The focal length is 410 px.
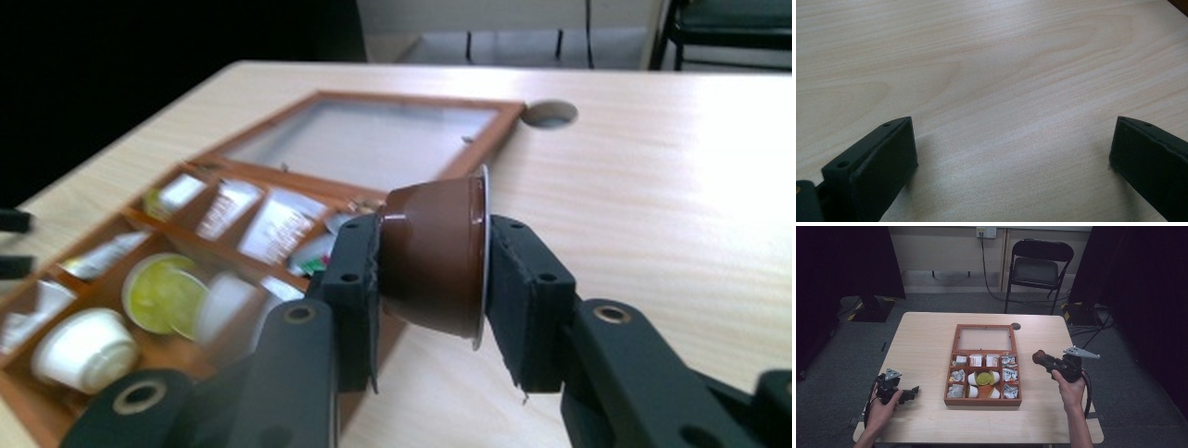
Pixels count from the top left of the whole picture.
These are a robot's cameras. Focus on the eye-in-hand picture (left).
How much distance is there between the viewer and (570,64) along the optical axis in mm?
1683

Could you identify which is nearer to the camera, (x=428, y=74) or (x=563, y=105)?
(x=563, y=105)

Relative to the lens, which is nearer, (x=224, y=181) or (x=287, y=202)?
(x=287, y=202)

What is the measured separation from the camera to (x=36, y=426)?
207 mm

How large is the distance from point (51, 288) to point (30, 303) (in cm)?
2.8

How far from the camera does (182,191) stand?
1.131 feet

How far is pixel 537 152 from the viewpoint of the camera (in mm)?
344

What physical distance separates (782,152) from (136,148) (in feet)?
2.214

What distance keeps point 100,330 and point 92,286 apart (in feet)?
0.123

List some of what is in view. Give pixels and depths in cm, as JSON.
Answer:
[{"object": "brown coffee capsule", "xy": [433, 267], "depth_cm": 9.6}]

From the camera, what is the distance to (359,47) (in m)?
1.427

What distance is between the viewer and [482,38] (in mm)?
2112

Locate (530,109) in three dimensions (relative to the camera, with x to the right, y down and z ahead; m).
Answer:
(0.135, -0.114, 0.398)

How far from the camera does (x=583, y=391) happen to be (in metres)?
0.069

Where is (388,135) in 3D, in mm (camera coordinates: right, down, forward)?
(-7, -90, 408)

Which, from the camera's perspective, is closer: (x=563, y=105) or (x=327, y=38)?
(x=563, y=105)

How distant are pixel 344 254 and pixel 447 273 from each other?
25 millimetres

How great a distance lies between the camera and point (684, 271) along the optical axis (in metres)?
0.236
